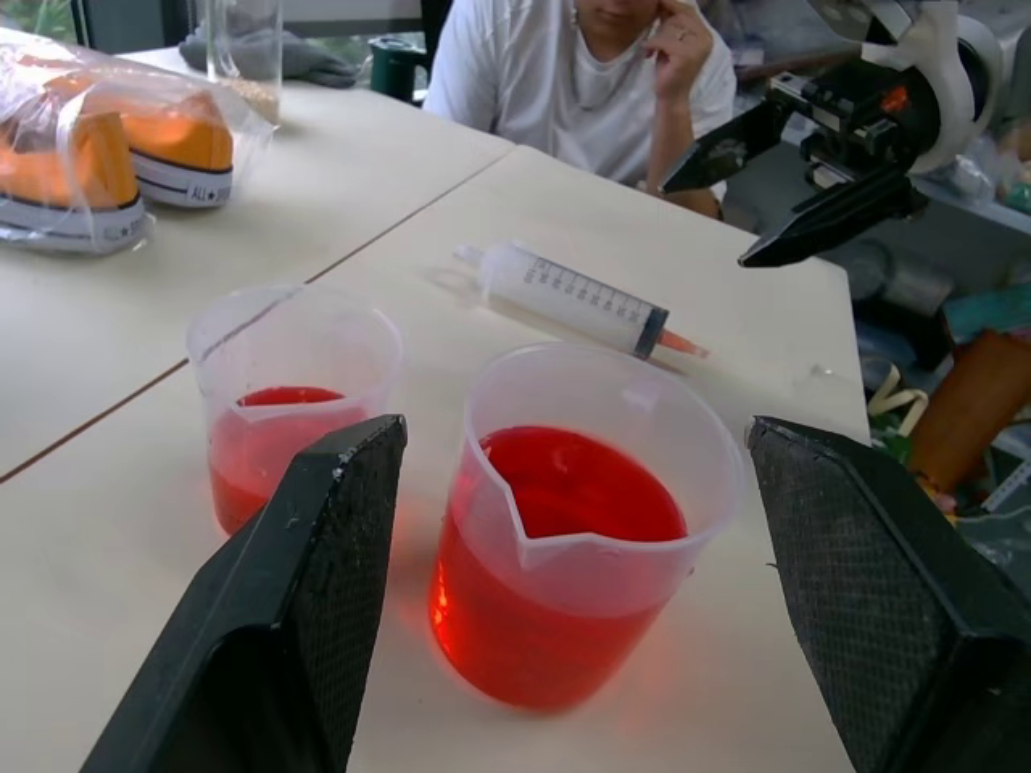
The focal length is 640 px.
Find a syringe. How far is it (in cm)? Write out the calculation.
Location: (521, 277)
Edge pixels: (573, 328), (591, 279)
Size in pixels = √((591 - 573)² + (328 - 279)²) = 52 px
True size ≈ 3.6 cm
Depth = focal length × true size / size in pixels = 640 × 3.6 / 52 = 44.3 cm
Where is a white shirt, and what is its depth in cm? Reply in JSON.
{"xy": [506, 71], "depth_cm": 93.9}
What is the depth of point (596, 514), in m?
0.25
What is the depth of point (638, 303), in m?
0.44
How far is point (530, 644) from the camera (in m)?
0.21
